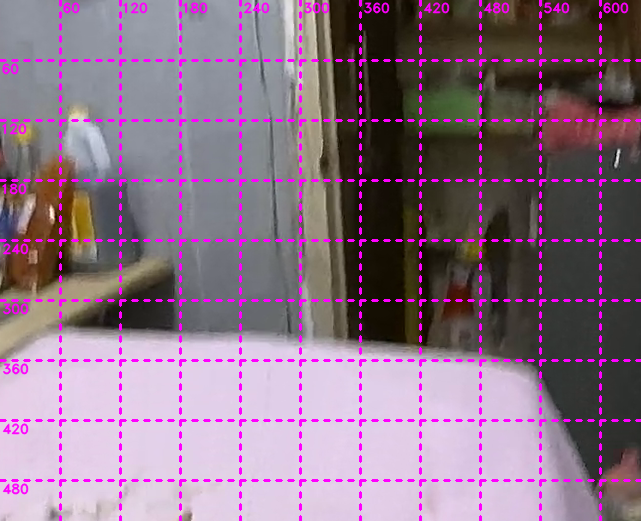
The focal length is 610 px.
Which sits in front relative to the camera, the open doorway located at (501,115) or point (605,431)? That would be point (605,431).
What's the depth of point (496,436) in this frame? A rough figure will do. 353 millimeters or so.
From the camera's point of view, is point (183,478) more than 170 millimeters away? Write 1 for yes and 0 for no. 1
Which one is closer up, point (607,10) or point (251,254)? Looks like point (251,254).
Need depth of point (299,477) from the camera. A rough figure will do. It's 325 millimeters away.
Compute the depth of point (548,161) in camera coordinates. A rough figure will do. Roughly 1094 millimeters.
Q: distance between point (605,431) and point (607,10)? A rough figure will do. Estimated: 1426 millimeters.
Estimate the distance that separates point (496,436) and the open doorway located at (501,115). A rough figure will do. 1722 millimeters
